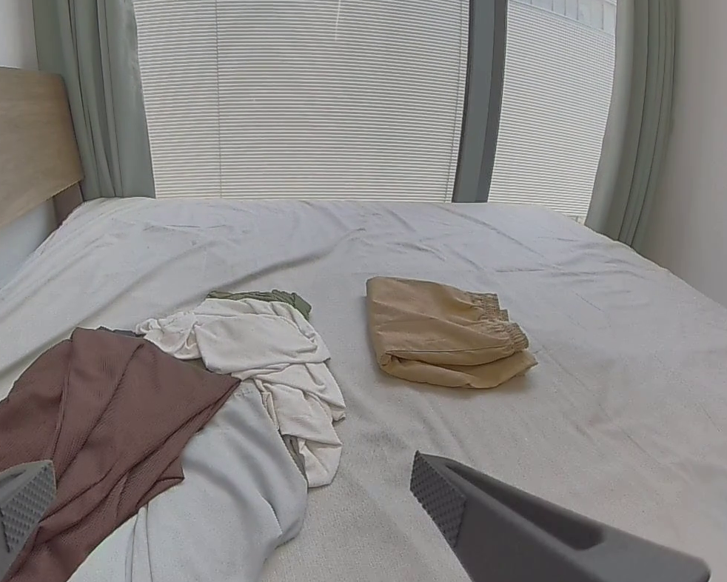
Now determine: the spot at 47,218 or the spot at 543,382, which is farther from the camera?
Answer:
the spot at 47,218
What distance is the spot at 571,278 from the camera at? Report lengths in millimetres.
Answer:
1004 millimeters
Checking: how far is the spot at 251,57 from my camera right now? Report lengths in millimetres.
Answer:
1250 millimeters
